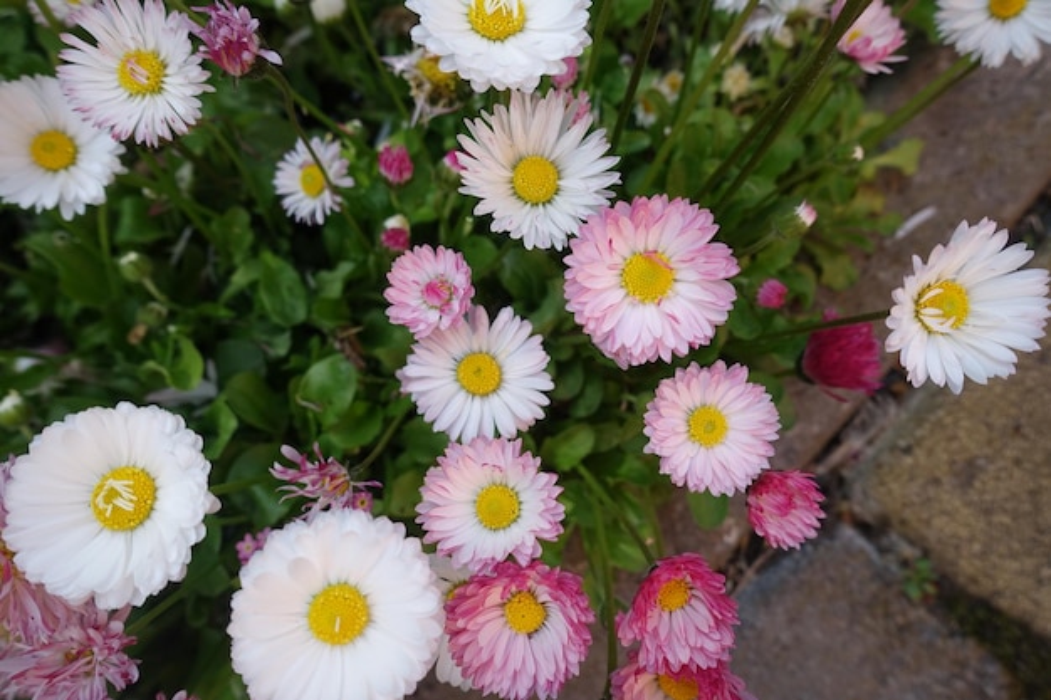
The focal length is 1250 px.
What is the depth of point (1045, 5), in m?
0.335
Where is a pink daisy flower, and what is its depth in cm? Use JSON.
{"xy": [648, 279], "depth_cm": 28.8}
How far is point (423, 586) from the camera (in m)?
0.266
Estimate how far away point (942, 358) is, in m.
0.291
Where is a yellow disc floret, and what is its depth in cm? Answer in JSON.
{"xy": [123, 497], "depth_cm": 28.5}
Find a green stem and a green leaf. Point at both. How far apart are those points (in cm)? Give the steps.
Green stem: pixel (919, 101), depth ≈ 36.4 cm
Green leaf: pixel (281, 291), depth ≈ 36.7 cm
Gap in the image plane ≈ 19.4 cm
Depth gap = 36.7 − 36.4 = 0.3 cm
Total distance = √(gap in the image plane² + depth gap²) = √(19.4² + 0.3²) = 19.4 cm
